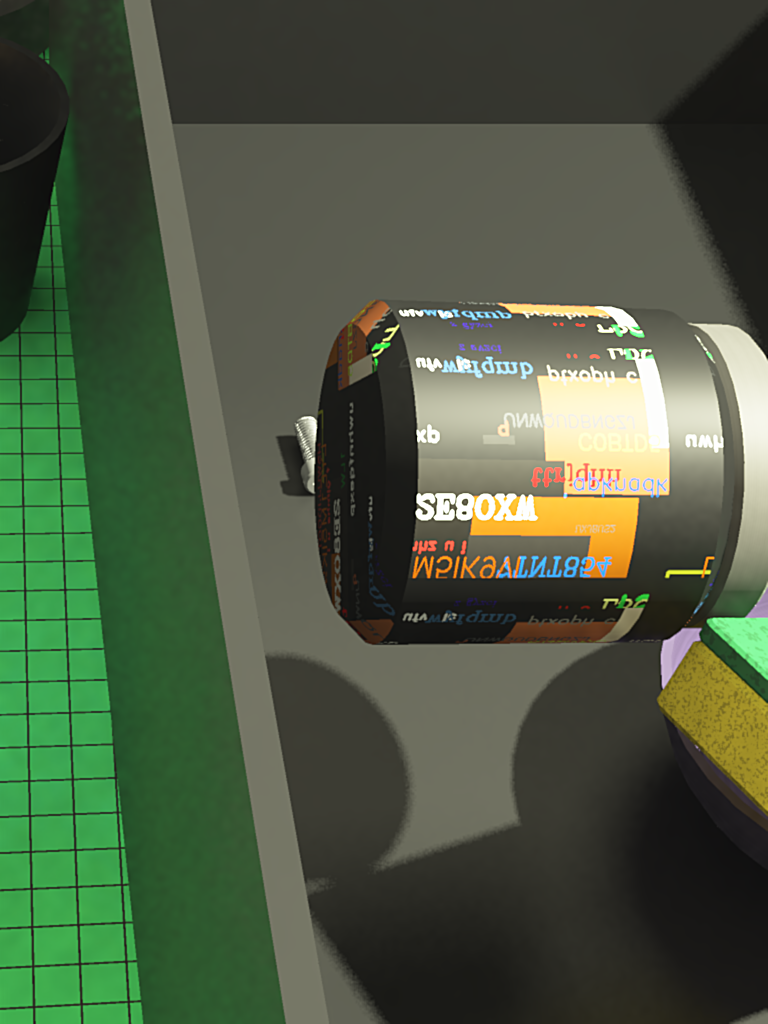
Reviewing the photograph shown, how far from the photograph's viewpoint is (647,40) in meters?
0.83

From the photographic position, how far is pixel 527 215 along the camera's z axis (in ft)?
2.66

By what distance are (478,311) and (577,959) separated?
18.8 cm

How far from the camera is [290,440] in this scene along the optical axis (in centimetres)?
70.3

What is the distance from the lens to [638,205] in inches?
32.42

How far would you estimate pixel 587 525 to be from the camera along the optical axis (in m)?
0.48

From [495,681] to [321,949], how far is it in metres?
0.11

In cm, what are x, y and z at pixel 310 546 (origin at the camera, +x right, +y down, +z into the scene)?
(-2.4, 1.1, 66.9)

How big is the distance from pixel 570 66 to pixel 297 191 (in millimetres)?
127

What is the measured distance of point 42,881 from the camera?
22.45 inches

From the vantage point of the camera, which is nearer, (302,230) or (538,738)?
(538,738)

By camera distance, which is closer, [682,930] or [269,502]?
[682,930]

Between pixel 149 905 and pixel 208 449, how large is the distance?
17.1cm

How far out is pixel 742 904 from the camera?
58.9 cm

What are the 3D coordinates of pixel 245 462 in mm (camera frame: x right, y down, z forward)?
(-46, -17, 693)

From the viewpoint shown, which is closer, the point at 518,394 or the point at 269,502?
the point at 518,394

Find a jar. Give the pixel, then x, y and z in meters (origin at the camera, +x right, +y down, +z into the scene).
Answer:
(540,474), at (0.036, -0.009, 0.476)

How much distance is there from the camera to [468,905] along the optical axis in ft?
1.90
